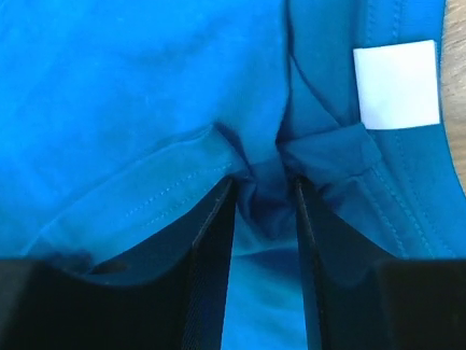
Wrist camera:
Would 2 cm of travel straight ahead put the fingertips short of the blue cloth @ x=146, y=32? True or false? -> true
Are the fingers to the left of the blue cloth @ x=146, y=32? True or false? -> false
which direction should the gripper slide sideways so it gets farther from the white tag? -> left
